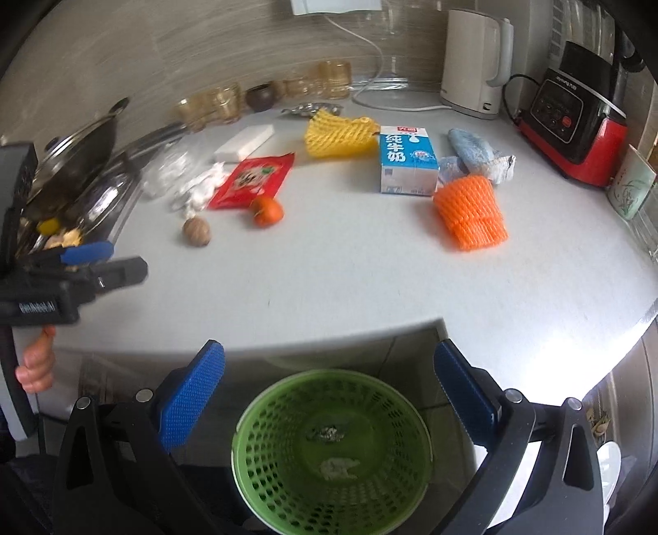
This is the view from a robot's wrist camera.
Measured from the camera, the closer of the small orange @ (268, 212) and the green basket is the small orange.
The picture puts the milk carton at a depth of 240mm.
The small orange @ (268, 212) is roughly 29mm across.
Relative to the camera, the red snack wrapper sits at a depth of 312mm.
